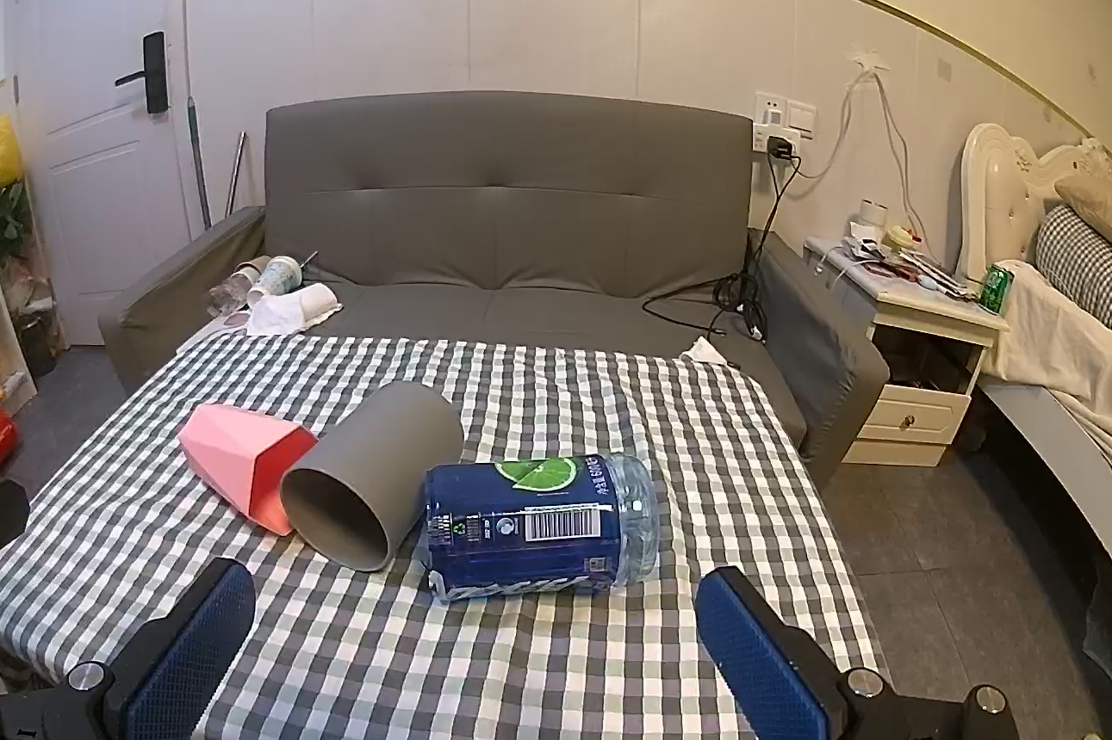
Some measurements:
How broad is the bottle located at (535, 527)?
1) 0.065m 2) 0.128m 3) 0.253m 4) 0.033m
1
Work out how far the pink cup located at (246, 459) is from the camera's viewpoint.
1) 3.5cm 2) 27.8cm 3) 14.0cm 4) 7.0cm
2
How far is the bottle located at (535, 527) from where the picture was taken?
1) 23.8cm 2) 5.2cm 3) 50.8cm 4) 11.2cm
1
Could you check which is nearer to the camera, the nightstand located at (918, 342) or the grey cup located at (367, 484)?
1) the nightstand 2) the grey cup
2
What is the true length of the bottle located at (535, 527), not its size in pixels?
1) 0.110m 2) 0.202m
1
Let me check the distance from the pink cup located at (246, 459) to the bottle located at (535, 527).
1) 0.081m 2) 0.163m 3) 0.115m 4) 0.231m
2
